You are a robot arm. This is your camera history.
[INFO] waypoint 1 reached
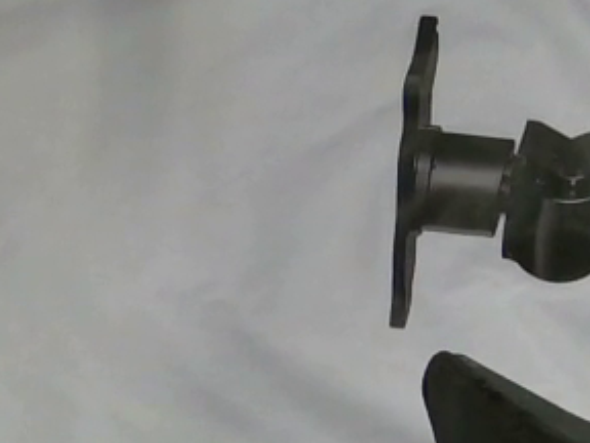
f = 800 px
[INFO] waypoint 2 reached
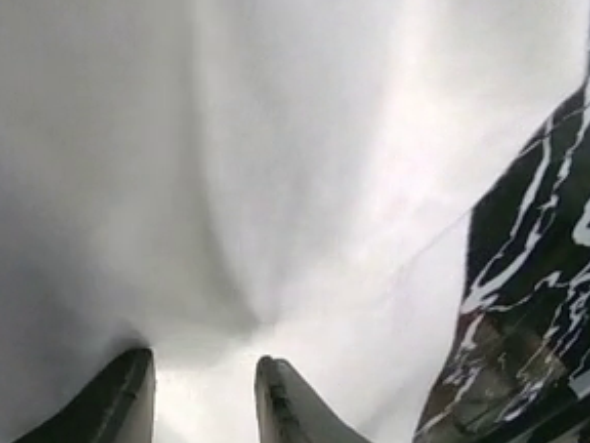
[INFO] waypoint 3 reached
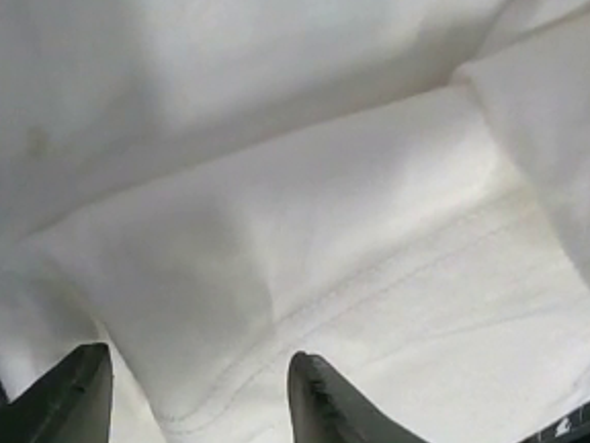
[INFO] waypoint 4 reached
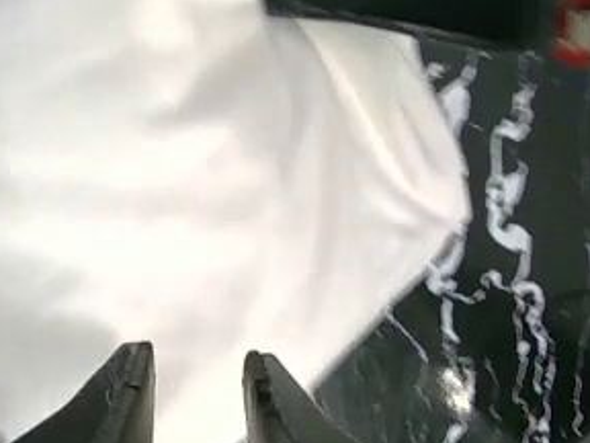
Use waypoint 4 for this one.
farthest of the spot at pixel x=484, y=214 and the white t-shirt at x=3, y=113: The spot at pixel x=484, y=214
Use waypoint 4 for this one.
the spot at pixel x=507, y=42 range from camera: 21.2 centimetres
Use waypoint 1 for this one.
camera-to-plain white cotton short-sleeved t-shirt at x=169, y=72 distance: 28.0 centimetres
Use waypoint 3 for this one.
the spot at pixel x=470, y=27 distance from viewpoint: 15.3 centimetres
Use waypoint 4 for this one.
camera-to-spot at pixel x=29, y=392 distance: 20.9 centimetres
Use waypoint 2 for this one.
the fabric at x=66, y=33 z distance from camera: 9.0 centimetres
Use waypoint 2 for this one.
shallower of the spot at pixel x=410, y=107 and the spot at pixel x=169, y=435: The spot at pixel x=410, y=107
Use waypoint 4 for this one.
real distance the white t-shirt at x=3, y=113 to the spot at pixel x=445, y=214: 16.8 centimetres
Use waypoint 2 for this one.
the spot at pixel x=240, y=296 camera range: 14.3 centimetres
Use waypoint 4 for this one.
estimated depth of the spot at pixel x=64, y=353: 21.3 centimetres
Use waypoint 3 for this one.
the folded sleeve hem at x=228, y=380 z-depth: 15.6 centimetres
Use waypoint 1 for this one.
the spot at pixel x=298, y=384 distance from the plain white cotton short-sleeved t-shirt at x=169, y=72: 13.3 centimetres
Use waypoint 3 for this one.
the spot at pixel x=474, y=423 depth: 23.3 centimetres
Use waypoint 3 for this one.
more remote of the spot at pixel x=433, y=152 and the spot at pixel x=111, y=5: The spot at pixel x=433, y=152
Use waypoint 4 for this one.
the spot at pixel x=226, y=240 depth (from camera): 23.4 centimetres
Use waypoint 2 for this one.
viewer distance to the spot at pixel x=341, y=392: 19.7 centimetres
